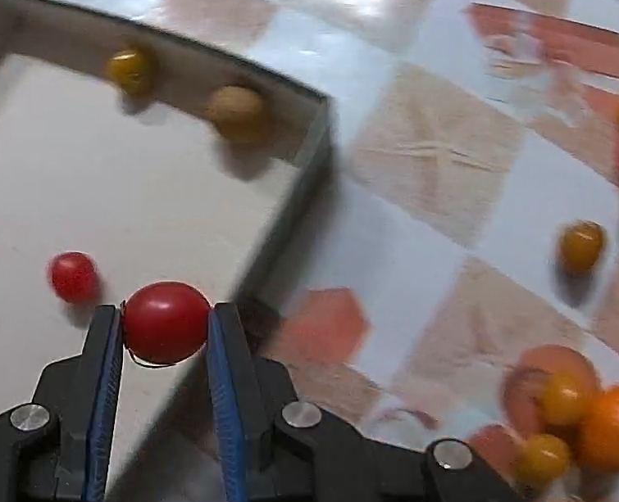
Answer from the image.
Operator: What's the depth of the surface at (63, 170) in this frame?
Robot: About 8.6 inches
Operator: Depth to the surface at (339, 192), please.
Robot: About 8.3 inches
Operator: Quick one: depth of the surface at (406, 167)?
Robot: About 8.3 inches
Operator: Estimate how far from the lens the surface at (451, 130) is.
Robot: About 8.3 inches
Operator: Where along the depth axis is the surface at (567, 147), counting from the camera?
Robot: About 8.1 inches
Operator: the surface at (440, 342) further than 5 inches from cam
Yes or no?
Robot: Yes
